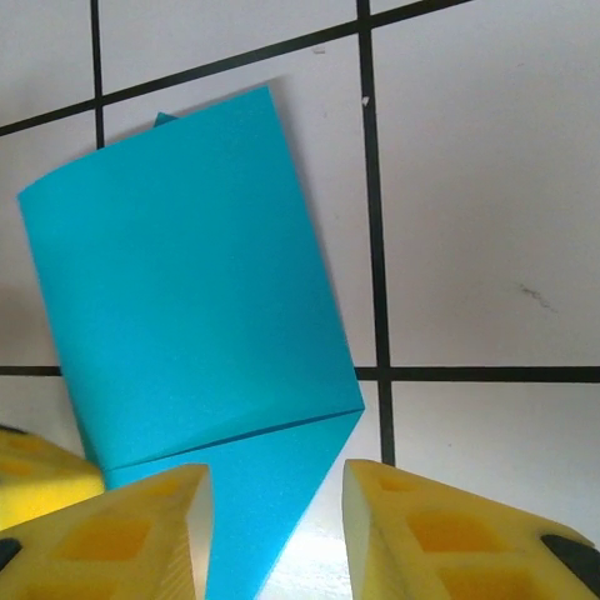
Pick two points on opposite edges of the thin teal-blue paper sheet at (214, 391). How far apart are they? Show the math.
Actual span ≈ 14.9 cm
Opposite edges: (137, 135), (269, 569)
Span in pixels = sqrt((269 - 137)^2 + (569 - 135)^2) = 454 px
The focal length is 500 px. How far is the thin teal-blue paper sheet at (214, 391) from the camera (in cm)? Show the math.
Distance = focal length * actual span / span in pixels = 500 * 14.9 / 454 = 16.4 cm
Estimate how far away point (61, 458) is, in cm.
16.2
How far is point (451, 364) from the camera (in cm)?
13.2
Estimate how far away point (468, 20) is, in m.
0.129
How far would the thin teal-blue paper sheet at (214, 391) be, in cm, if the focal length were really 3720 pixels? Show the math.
Distance = focal length * actual span / span in pixels = 3720 * 14.9 / 454 = 122.1 cm
